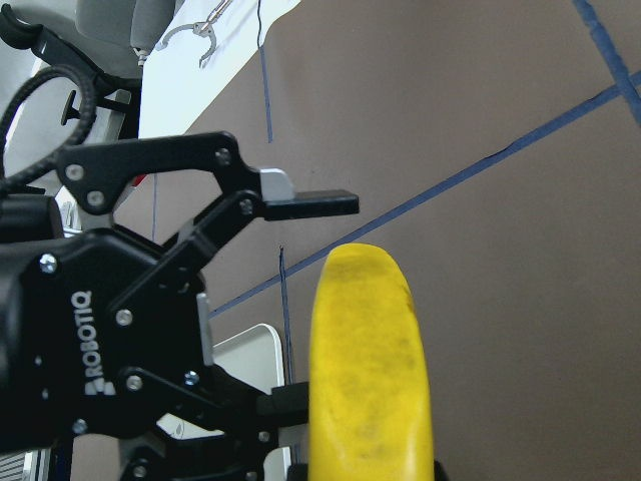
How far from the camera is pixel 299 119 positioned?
0.620m

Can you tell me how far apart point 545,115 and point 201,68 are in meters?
0.825

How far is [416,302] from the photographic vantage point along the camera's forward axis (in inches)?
16.51

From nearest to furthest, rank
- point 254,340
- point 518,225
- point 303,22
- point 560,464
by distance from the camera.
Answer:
point 560,464 → point 518,225 → point 254,340 → point 303,22

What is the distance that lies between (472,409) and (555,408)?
64mm

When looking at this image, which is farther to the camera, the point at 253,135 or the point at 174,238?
the point at 253,135

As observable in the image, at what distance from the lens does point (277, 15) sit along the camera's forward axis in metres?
0.738

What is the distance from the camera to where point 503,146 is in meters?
0.386

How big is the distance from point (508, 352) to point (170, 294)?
0.270 m

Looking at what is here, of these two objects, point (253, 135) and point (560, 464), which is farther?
point (253, 135)

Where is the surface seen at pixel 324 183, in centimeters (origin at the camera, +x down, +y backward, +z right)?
(-6.6, -55.6, 0.3)

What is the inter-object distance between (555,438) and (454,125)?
26.8 cm

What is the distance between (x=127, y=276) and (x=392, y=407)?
107 mm

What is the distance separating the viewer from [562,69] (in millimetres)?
360

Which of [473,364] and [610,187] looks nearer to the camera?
[610,187]

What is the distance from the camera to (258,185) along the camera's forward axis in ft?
0.581

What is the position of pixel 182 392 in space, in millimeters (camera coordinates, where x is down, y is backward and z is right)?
(61, -183, -55)

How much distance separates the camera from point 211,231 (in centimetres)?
17.3

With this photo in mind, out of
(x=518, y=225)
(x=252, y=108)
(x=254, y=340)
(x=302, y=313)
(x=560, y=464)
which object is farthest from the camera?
(x=252, y=108)

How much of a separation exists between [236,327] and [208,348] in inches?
18.20

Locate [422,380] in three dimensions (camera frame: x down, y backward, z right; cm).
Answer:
(3.9, -12.8, 2.8)

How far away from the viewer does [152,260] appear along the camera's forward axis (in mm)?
173

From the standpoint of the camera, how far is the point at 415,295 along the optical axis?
422 mm
